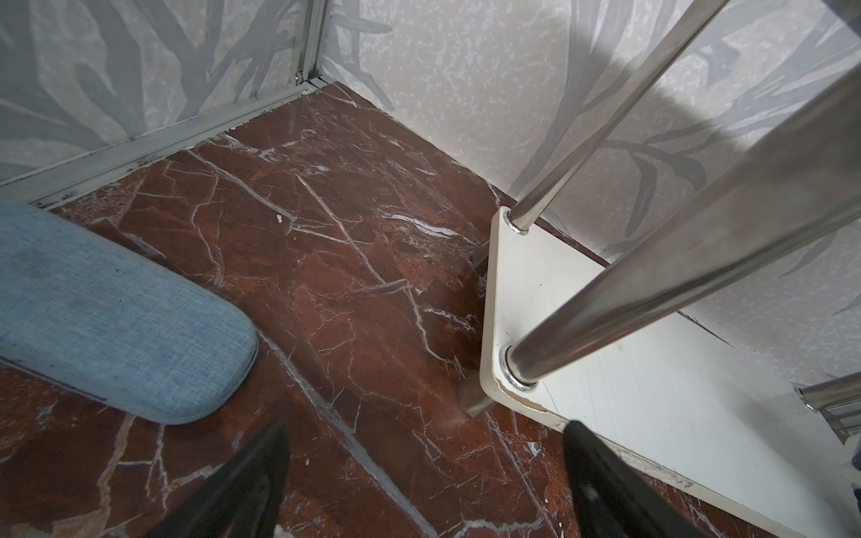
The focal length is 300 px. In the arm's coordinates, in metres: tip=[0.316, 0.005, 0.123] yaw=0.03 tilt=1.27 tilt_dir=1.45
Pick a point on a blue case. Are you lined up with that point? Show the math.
Blue case: at (117, 316)
Spot straight below the gripper: (332, 504)
Offset right in the image ≈ -0.124 m
Offset up in the image ≈ 0.058 m
Image right, in the arm's axes = (cos(yaw), sin(yaw)) = (cos(0.03), sin(0.03)) = (1.000, 0.030)
Image up, in the arm's axes = (-sin(yaw), cos(yaw)) = (-0.030, 1.000)
Move = offset right × image right + offset up × image up = -0.124 × (1.000, 0.030) + 0.058 × (-0.030, 1.000) = (-0.126, 0.054) m
New position = tip + move = (0.316, 0.005) + (-0.126, 0.054) = (0.190, 0.059) m
Length of the move = √((-0.126)² + 0.054²) = 0.137 m
Lined up (within 0.02 m)? 0.137 ≥ 0.02, so no
